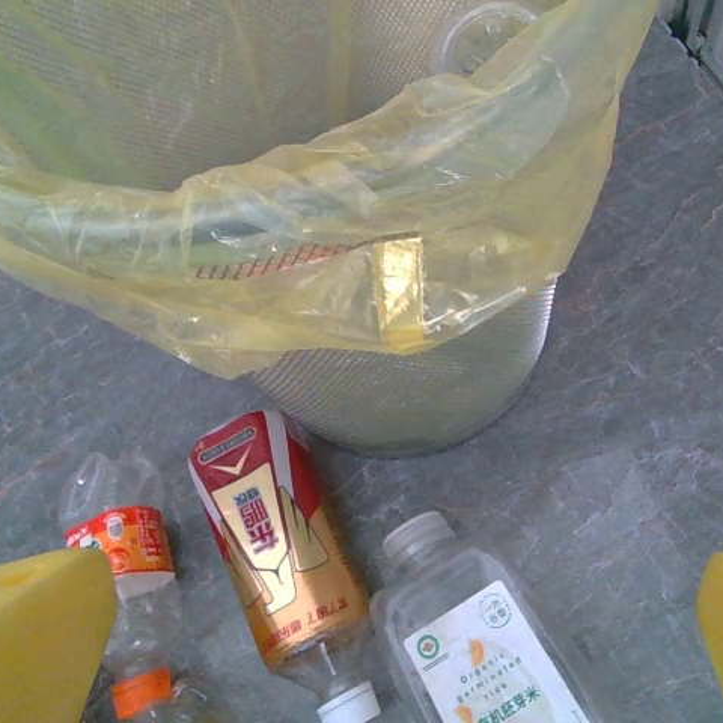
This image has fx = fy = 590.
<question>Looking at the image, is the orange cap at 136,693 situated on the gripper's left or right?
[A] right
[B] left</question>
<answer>[B] left</answer>
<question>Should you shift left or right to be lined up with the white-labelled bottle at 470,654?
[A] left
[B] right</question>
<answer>[B] right</answer>
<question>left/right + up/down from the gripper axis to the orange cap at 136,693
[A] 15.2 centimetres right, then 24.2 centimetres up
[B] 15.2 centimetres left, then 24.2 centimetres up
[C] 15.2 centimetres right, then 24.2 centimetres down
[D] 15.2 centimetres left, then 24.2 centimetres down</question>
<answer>[D] 15.2 centimetres left, then 24.2 centimetres down</answer>
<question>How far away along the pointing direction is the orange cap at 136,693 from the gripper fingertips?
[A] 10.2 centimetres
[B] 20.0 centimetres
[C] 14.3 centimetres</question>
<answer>[C] 14.3 centimetres</answer>
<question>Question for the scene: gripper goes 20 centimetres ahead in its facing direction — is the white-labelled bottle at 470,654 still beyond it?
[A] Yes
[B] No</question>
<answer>[B] No</answer>
